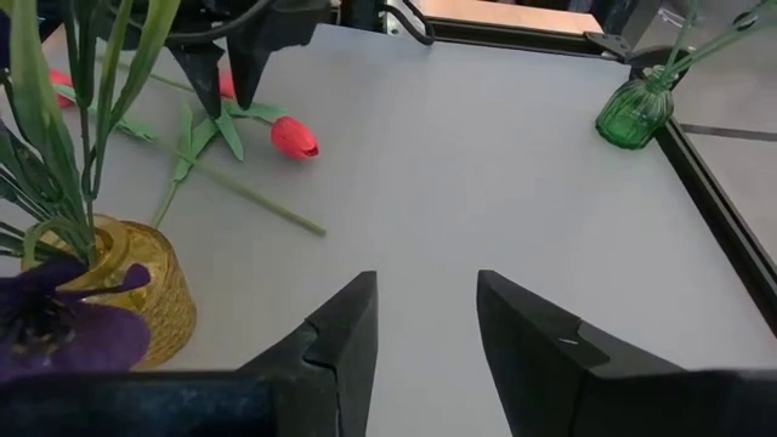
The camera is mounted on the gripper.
sideways + vertical offset from gripper axis to the green vase at 637,109
In centimetres, please. Leave out the unit. Count right and up as positive.
+25.9, +2.1
how much further forward from fingertips to the stem at 244,192
In centimetres, please. Leave out the unit.
23.5
Measure how far the yellow vase at 130,243 is from the gripper's fingertips. In centimetres, please. Leave out the unit.
17.8
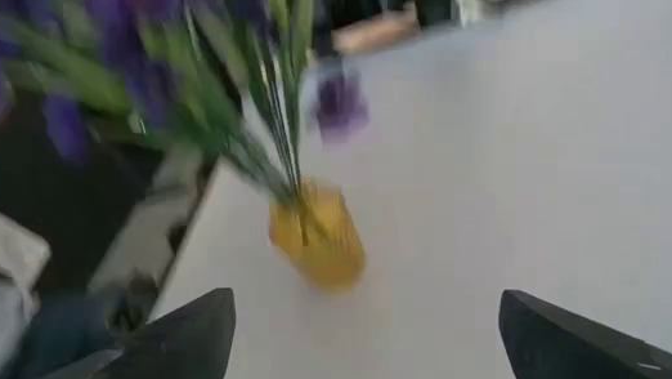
how much further forward from fingertips to the yellow vase at 314,235
In centimetres, please. Leave out the unit.
22.8
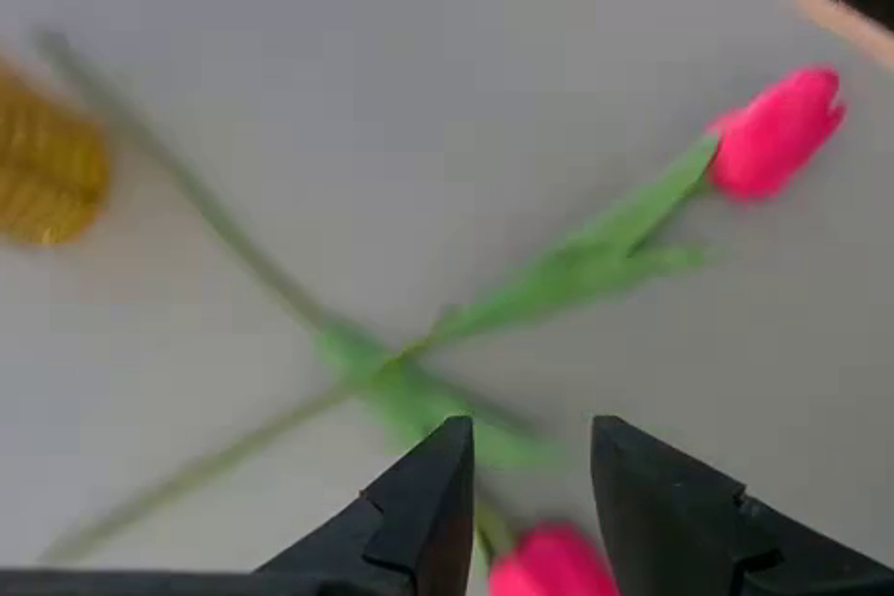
how much further forward from fingertips to the red tulip at 775,131
In centimetres, please. Leave out the unit.
10.9
